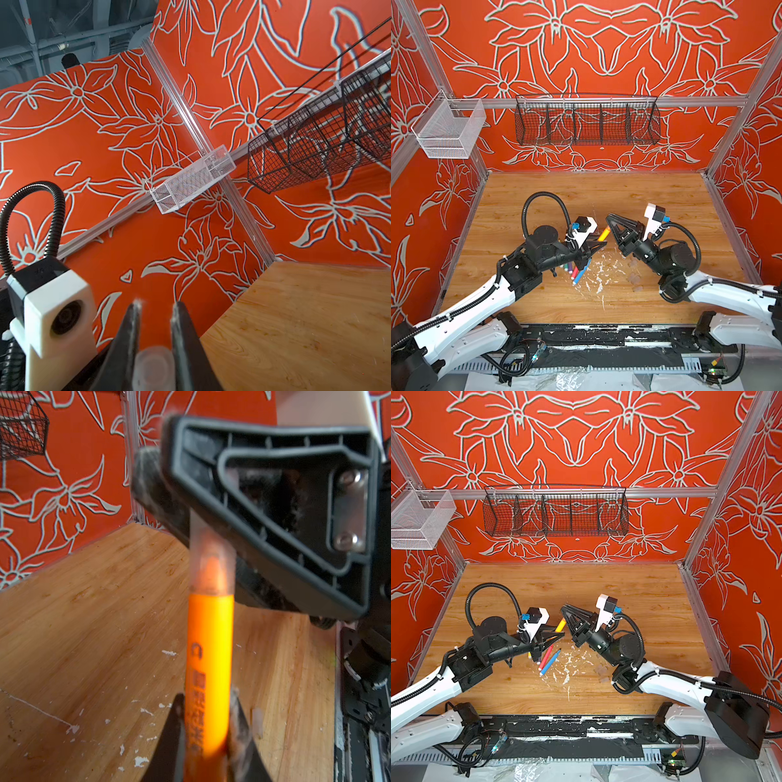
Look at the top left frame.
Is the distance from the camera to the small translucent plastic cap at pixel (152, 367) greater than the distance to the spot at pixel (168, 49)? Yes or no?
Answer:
no
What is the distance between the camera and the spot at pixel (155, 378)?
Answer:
~6.1 cm
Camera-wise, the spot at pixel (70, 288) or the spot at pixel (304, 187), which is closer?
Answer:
the spot at pixel (70, 288)
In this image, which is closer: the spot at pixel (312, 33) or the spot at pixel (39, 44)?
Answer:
the spot at pixel (312, 33)
